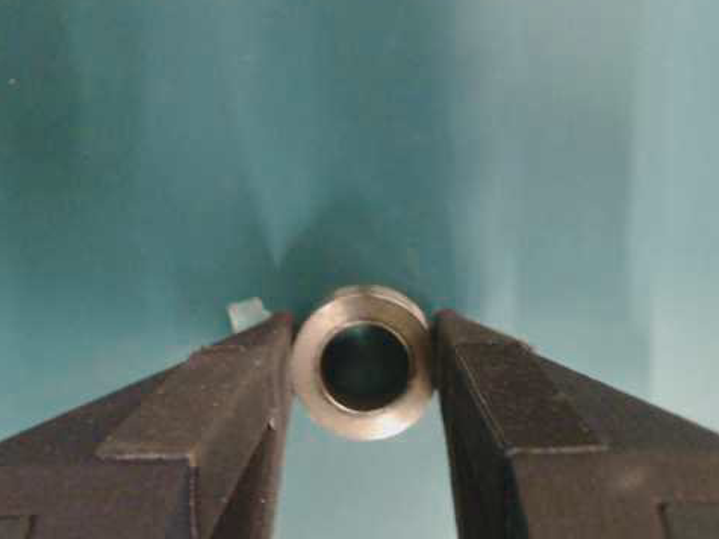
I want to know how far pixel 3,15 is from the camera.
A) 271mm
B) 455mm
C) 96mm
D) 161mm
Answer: D
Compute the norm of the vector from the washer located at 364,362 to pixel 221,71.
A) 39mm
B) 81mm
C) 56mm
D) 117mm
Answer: C
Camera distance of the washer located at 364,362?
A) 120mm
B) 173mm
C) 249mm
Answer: B
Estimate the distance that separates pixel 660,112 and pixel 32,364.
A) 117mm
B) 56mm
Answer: A
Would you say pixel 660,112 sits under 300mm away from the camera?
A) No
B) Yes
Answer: B
